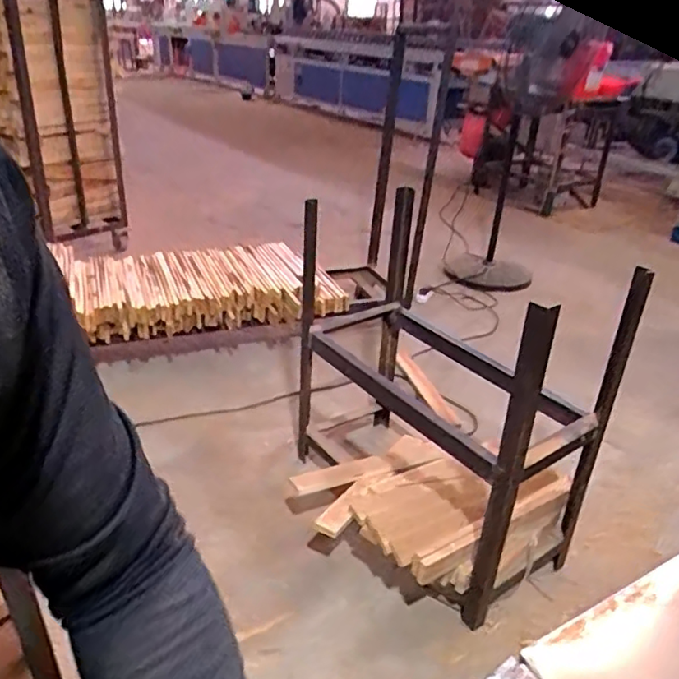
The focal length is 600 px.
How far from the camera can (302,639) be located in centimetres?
133.0

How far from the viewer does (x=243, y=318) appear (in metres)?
2.204

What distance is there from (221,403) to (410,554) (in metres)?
1.073

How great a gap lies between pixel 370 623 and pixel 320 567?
186 mm

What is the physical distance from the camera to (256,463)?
1.807 m

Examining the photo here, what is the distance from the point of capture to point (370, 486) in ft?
4.944

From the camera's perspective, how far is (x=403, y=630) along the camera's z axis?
1343mm

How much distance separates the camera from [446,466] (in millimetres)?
1527

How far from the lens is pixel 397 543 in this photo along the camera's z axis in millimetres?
1291

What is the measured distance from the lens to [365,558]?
1502mm

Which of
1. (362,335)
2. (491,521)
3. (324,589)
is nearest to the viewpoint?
(491,521)

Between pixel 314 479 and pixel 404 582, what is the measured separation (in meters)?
0.341

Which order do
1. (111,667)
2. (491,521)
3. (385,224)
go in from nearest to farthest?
(111,667)
(491,521)
(385,224)

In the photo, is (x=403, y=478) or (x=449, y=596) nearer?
(x=449, y=596)

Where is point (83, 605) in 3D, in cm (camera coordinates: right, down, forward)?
(-13.3, 13.9, 31.1)

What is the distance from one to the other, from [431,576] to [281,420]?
86.6cm

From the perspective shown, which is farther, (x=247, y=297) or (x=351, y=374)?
(x=247, y=297)

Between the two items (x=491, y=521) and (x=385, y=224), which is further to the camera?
(x=385, y=224)

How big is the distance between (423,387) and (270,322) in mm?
632

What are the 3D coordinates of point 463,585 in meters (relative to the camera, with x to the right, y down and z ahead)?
(0.270, 0.537, 1.301)

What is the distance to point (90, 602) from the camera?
0.311 metres

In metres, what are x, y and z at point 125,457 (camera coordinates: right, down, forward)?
(-0.108, 0.059, 0.300)

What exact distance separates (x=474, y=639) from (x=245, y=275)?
1.487 m
